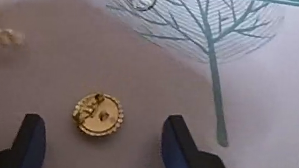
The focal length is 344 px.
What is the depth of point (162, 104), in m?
0.137
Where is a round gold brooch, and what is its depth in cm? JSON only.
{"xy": [98, 118], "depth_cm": 12.8}
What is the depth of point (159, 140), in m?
0.127
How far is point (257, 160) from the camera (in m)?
0.120
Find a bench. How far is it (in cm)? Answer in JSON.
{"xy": [297, 41], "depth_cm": 15.8}
